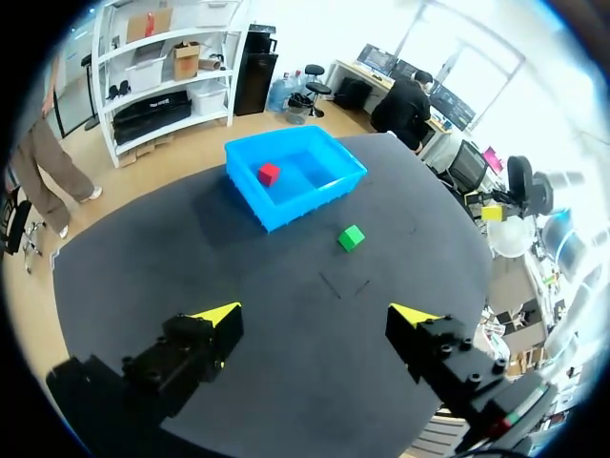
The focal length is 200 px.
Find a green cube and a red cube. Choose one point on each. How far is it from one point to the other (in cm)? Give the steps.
Green cube: pixel (352, 238), depth ≈ 33.2 cm
Red cube: pixel (269, 174), depth ≈ 34.1 cm
Offset across the image ≈ 18.3 cm
Depth offset = 34.1 − 33.2 = 0.9 cm
Straight-line distance = √(offset across the image² + depth offset²) = √(18.3² + 0.9²) = 18.3 cm
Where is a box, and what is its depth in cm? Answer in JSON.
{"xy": [305, 202], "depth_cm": 30.6}
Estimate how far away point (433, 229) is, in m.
0.481
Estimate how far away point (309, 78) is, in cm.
184.1
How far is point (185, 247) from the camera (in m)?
0.260
